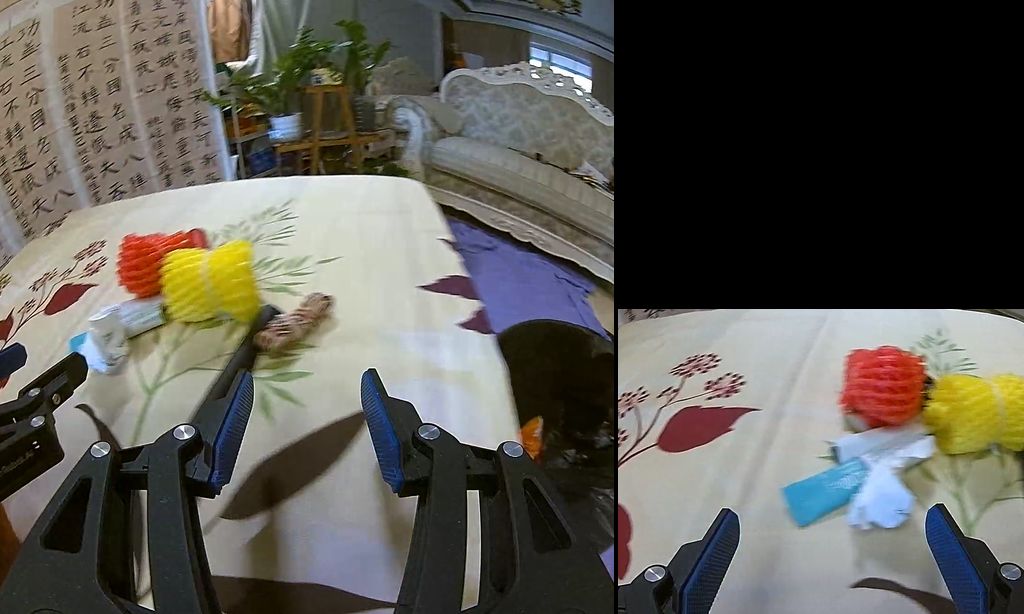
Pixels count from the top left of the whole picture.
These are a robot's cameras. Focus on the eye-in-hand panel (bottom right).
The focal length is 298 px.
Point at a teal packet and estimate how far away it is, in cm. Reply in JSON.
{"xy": [826, 491], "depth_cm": 16.3}
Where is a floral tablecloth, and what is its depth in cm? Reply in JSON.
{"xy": [644, 362], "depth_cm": 31.5}
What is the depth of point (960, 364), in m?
0.28
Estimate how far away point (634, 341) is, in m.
0.38
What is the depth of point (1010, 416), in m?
0.17
